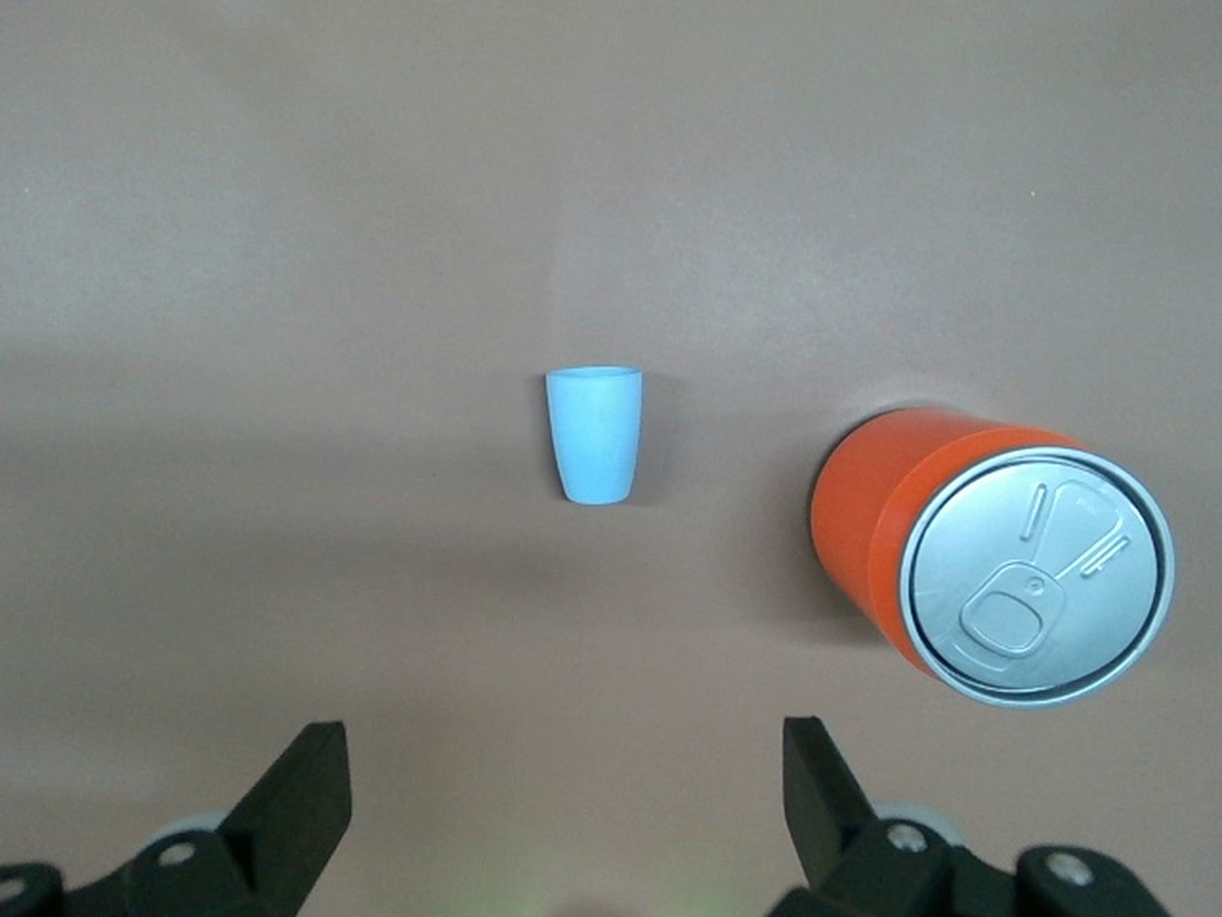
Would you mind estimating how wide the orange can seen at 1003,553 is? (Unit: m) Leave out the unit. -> 0.163
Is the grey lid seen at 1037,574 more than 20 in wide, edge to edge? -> No.
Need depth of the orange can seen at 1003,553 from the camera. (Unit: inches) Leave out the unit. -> 17.6
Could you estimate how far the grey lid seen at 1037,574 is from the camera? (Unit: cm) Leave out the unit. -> 44.7
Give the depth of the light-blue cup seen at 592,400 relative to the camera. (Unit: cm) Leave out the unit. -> 57.5
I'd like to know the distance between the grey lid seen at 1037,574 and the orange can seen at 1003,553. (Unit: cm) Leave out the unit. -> 2.5
